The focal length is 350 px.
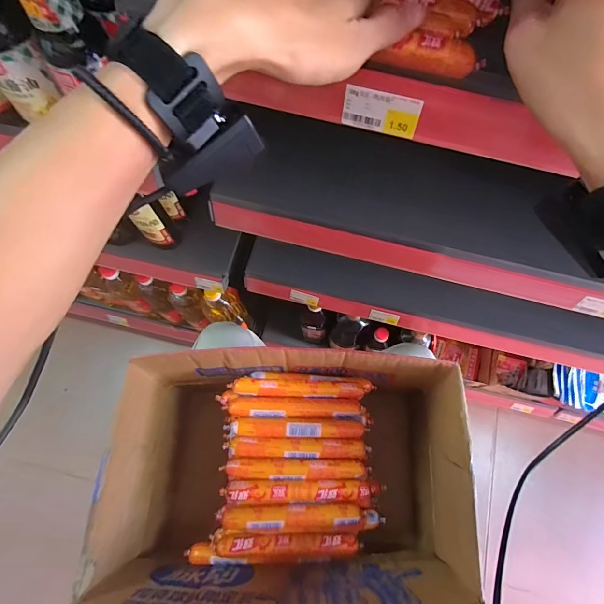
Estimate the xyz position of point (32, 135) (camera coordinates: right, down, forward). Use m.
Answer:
(-0.127, -0.078, 0.180)

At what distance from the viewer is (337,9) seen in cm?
21.5

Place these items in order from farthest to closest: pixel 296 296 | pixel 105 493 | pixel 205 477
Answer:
pixel 296 296, pixel 205 477, pixel 105 493

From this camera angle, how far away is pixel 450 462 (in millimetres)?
375

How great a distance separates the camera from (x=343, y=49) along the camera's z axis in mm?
222

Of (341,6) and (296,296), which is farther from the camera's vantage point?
(296,296)

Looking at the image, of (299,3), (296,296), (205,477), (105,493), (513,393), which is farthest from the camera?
(513,393)

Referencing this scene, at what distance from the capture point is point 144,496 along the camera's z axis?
41.7 centimetres

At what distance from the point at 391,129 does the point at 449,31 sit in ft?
0.23

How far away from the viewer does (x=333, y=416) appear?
1.330 ft

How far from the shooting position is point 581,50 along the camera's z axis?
0.19 m

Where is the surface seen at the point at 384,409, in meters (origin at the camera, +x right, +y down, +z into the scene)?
(0.142, 0.184, 0.575)

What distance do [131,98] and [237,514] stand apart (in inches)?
14.69

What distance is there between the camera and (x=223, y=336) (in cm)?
64.7

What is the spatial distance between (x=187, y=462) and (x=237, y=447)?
19.1cm

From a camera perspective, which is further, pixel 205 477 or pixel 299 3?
pixel 205 477

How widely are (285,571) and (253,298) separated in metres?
0.86

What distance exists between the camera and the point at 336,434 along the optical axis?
15.52 inches

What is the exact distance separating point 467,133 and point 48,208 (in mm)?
312

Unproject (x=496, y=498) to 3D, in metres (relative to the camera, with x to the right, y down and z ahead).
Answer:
(0.570, 0.576, 0.951)

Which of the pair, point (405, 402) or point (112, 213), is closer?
point (112, 213)

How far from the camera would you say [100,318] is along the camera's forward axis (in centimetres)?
106.8

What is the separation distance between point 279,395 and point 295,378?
2.8 cm
